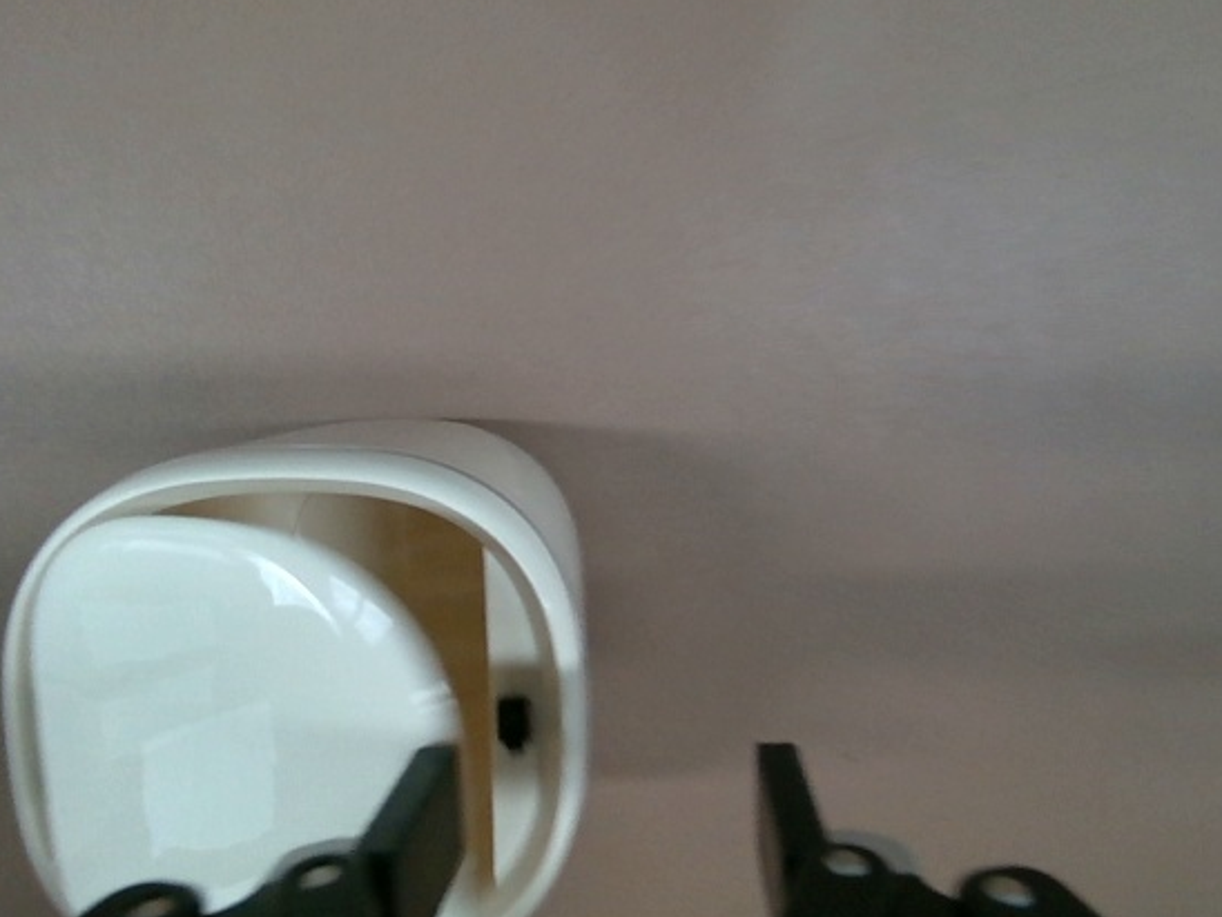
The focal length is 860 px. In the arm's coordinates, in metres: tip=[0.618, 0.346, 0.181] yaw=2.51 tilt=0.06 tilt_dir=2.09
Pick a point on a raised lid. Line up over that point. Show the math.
Raised lid: pixel (212, 710)
Going straight down, the gripper lands at: (621, 532)
Gap right in the picture: about -0.091 m
Gap up in the picture: about -0.006 m
Picture right, in the arm's axes = (cos(yaw), sin(yaw)) = (cos(2.51), sin(2.51)) = (-0.807, 0.590)
Picture up, in the arm's axes = (-sin(yaw), cos(yaw)) = (-0.590, -0.807)
Move = gap right * picture right + gap up * picture up = -0.091 * (-0.807, 0.590) + (-0.006) * (-0.590, -0.807) = (0.077, -0.049) m
Goal = tip + move = (0.618, 0.346) + (0.077, -0.049) = (0.695, 0.297) m
Length of the move = sqrt(0.077^2 + (-0.049)^2) = 0.091 m
Lined up already (within 0.02 m)? 0.091 >= 0.02, so no
